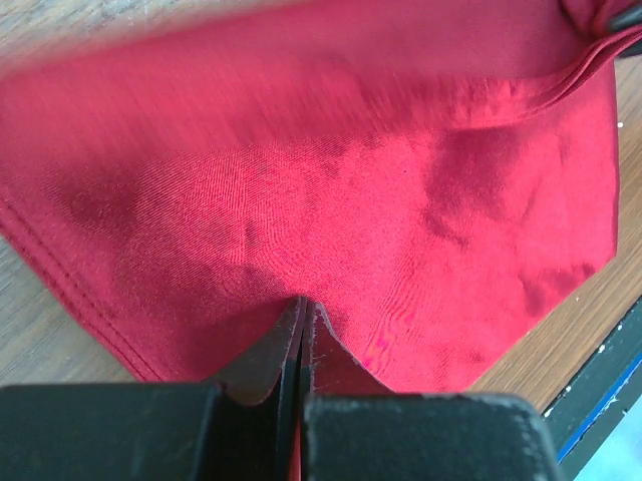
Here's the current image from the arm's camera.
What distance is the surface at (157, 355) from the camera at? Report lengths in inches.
About 5.0 inches

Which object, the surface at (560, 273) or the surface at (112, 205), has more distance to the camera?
The surface at (560, 273)

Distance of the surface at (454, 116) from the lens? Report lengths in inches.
About 6.2 inches

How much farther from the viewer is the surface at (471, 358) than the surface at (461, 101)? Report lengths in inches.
About 2.0 inches

